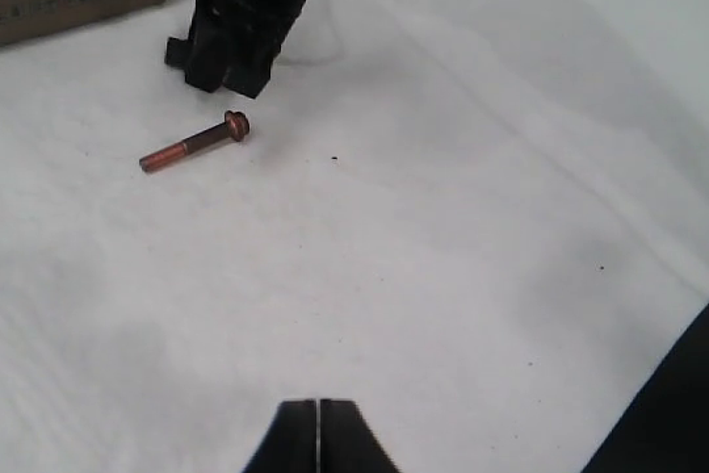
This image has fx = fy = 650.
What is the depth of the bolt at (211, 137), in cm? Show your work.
Real size ≈ 7.4 cm
Opposite edges: (148, 172), (247, 119)
Size in the image = √((247 - 148)² + (172 - 119)²) = 112 px
Depth = focal length × real size / size in the image = 650 × 7.4 / 112 = 42.9 cm
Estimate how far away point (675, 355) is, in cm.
44.9
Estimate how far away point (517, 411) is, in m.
0.40
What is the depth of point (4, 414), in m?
0.33
